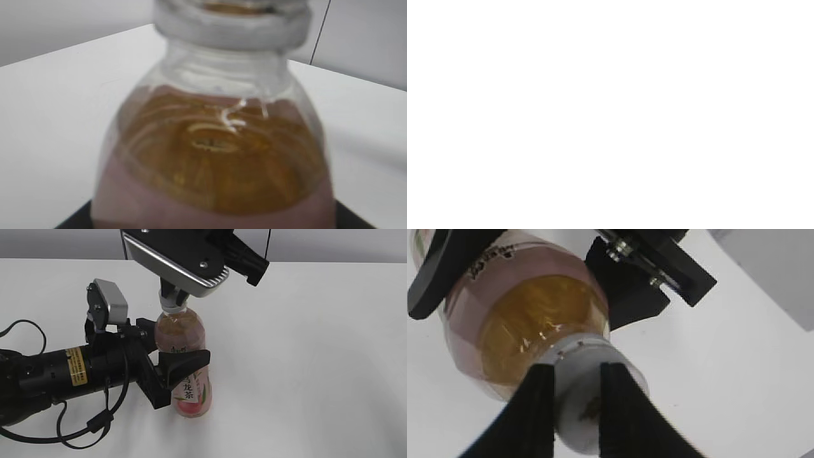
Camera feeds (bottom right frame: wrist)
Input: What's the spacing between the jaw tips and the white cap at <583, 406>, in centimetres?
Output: ~0.9 centimetres.
